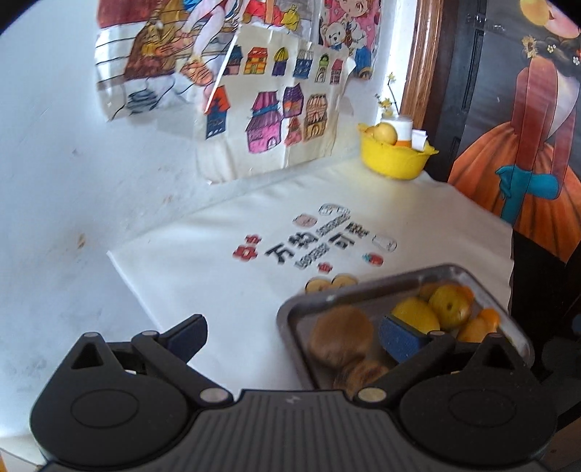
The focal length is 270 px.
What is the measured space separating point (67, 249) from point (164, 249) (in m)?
0.15

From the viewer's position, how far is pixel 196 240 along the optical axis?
363 millimetres

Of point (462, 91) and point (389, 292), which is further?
point (462, 91)

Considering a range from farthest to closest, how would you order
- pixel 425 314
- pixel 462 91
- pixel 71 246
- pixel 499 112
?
pixel 462 91 > pixel 499 112 > pixel 71 246 > pixel 425 314

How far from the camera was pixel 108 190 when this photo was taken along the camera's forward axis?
28.7 cm

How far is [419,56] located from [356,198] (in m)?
0.49

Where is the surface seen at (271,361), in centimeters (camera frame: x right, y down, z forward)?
(-2.0, 10.3, 23.8)

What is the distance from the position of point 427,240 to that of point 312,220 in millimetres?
211

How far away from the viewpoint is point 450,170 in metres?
0.83

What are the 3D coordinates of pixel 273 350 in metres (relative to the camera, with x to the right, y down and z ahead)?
(-0.019, 0.096, 0.248)

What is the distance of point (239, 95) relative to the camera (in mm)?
360

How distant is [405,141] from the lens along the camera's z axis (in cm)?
58.2

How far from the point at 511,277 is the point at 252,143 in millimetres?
538

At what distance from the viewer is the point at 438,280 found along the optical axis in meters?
0.35

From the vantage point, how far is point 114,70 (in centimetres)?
20.5

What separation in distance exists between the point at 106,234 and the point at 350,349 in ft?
1.13

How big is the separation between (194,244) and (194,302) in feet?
0.34

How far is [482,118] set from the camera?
2.160 ft

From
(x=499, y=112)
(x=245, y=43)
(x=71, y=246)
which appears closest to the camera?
(x=71, y=246)

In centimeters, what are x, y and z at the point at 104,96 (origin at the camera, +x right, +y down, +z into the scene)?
(-21.9, -18.1, 21.4)

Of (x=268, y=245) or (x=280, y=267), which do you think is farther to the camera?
(x=268, y=245)

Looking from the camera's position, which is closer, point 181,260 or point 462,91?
point 181,260

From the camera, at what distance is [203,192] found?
0.42m
